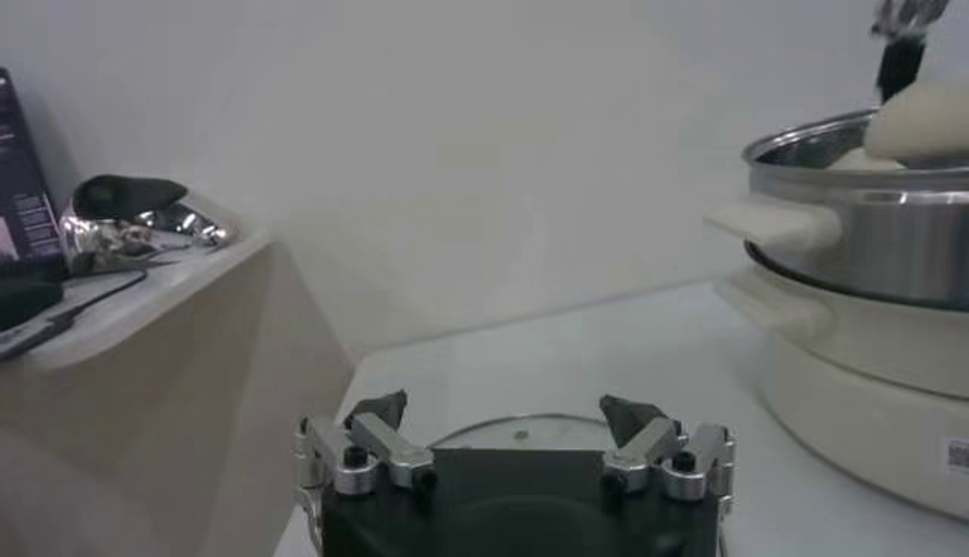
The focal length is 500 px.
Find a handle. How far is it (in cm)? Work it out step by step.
Pixel: (775, 223)
Opposite edges: (706, 219), (840, 226)
Size in pixels = sqrt((840 - 706)^2 + (226 - 219)^2) = 134 px
Actual size: about 8.0 cm
Distance = focal length * actual size / size in pixels = 500 * 8.0 / 134 = 29.9 cm
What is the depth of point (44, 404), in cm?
73.3
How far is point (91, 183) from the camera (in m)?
0.587
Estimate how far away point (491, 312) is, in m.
0.703
